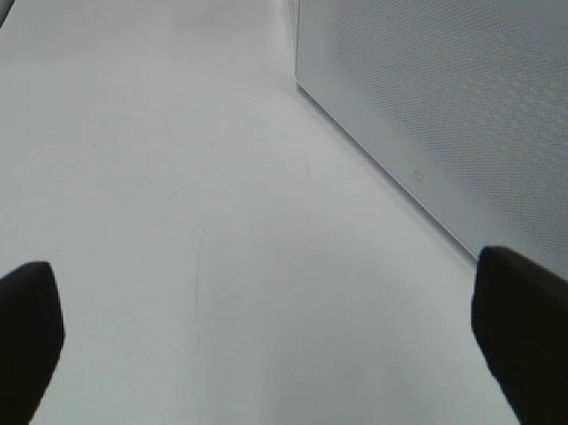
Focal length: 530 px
**Question:** Is the surface at x=175, y=88 at a shallower depth than the surface at x=157, y=286?
A. No
B. Yes
**Answer:** A

**Question:** Is the surface at x=160, y=262 more than 30 centimeters from where the picture was taken?
A. No
B. Yes
**Answer:** B

**Question:** Camera-wise, the surface at x=149, y=107 or the surface at x=558, y=422, which is closer?
A. the surface at x=558, y=422
B. the surface at x=149, y=107
**Answer:** A

**Question:** Please estimate how far the surface at x=145, y=276 lies from the surface at x=149, y=107.
A. 4.1 centimeters
B. 9.0 centimeters
C. 19.7 centimeters
**Answer:** C

